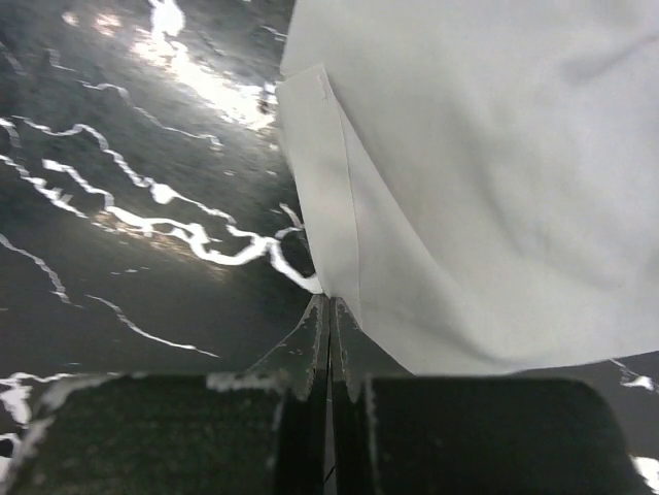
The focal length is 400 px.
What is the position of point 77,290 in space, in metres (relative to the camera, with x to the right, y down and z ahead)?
(-0.098, 0.015, 0.154)

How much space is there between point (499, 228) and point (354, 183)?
57 millimetres

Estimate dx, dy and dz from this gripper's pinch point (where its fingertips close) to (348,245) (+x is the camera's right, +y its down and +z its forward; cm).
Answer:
(0.7, -2.2, 0.1)

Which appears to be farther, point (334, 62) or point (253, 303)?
point (253, 303)

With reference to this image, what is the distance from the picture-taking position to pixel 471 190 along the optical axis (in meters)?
0.145

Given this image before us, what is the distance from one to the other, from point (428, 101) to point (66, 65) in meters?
0.120

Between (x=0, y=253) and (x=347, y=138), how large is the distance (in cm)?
13.5

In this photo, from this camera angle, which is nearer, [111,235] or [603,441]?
[603,441]

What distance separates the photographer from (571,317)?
0.161 metres

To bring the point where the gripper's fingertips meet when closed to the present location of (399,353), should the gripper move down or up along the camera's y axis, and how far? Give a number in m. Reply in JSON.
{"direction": "down", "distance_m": 0.022}

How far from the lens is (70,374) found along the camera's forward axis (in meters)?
0.164

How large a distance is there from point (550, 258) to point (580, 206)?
2.1 cm

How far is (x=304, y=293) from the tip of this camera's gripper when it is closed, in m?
0.014

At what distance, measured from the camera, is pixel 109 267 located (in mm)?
152

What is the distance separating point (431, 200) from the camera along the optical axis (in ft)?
0.479

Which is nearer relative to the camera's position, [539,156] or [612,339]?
[539,156]

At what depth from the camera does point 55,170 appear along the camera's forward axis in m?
0.140

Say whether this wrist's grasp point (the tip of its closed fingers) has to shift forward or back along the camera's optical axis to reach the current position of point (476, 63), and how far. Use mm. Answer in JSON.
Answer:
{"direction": "back", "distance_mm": 18}

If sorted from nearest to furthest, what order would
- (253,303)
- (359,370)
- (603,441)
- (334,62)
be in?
(603,441)
(359,370)
(334,62)
(253,303)

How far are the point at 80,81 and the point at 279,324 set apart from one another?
0.110 meters

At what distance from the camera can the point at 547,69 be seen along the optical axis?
0.434ft

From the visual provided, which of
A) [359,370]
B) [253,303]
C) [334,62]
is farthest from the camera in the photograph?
[253,303]

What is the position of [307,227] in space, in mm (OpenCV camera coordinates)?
(-10, -9, 149)

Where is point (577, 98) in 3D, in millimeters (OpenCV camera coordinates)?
(83, -52, 136)

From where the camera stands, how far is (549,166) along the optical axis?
14.2 centimetres

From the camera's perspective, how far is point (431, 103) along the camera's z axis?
135mm

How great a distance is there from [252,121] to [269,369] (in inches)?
3.62
